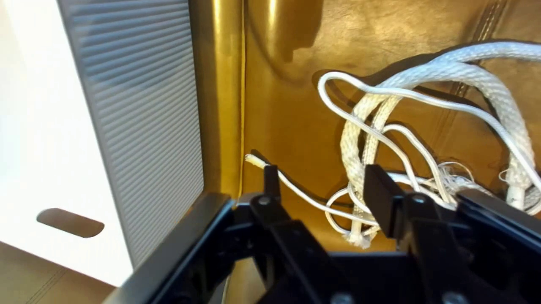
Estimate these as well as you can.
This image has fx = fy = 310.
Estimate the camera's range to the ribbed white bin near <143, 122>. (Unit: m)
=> about 0.282 m
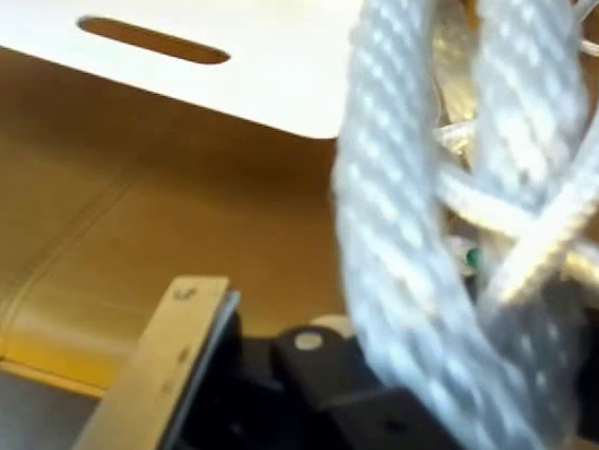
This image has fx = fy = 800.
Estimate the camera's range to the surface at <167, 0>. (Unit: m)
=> about 0.530 m
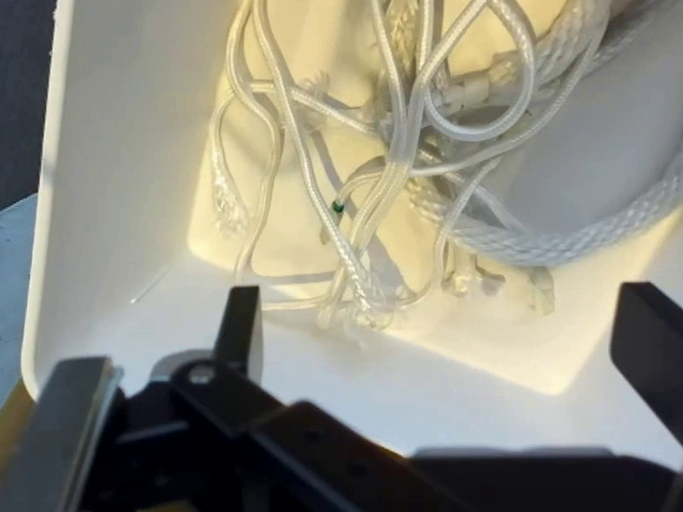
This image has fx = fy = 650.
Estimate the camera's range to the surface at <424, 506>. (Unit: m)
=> about 0.079 m
